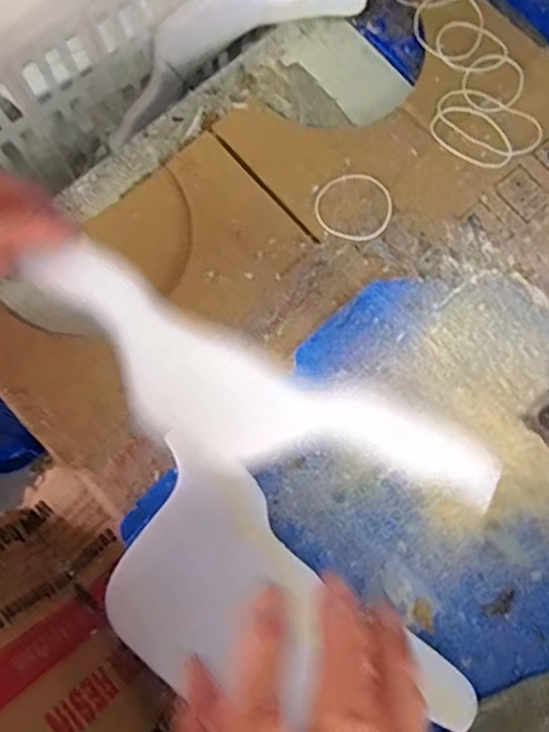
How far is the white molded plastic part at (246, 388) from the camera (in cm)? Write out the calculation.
Endpoints: (19, 263), (487, 507)
Actual span ≈ 25.1 cm
Span in pixels = √((487 - 19)² + (507 - 263)²) = 528 px
Focal length ≈ 660 px
Depth = focal length · actual span / span in pixels = 660 · 25.1 / 528 = 31.4 cm
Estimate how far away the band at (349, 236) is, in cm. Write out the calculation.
Endpoints: (312, 207), (394, 207)
Actual span ≈ 6.1 cm
Span in pixels = 394 - 312 = 82 px
Depth = focal length · actual span / span in pixels = 660 · 6.1 / 82 = 49.1 cm
